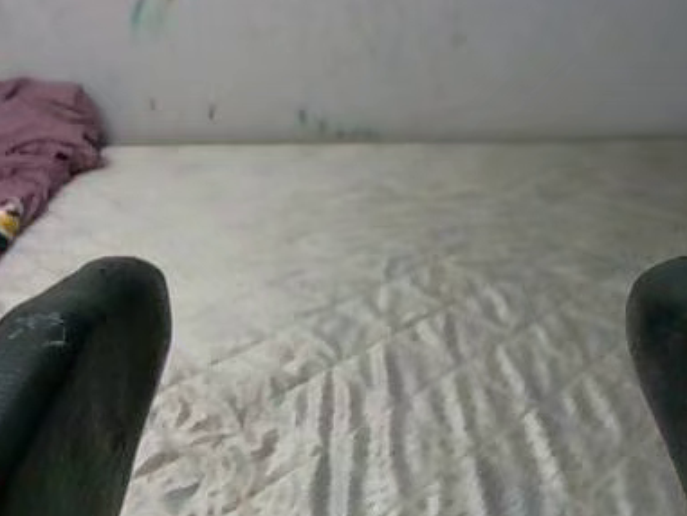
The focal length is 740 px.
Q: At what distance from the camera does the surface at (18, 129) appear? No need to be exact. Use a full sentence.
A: Measured from the camera, the surface at (18, 129) is 1.28 meters away.
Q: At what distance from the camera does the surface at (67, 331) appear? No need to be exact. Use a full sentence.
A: Measured from the camera, the surface at (67, 331) is 0.07 meters away.
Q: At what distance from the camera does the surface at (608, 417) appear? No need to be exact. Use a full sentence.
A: Measured from the camera, the surface at (608, 417) is 0.68 meters away.
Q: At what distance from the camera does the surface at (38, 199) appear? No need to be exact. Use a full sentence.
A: Measured from the camera, the surface at (38, 199) is 1.16 meters away.
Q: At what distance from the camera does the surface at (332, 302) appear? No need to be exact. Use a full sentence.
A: Measured from the camera, the surface at (332, 302) is 0.89 meters away.
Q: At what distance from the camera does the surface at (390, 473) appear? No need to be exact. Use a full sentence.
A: Measured from the camera, the surface at (390, 473) is 0.63 meters away.
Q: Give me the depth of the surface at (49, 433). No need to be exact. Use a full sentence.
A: The distance from the camera to the surface at (49, 433) is 0.07 meters.
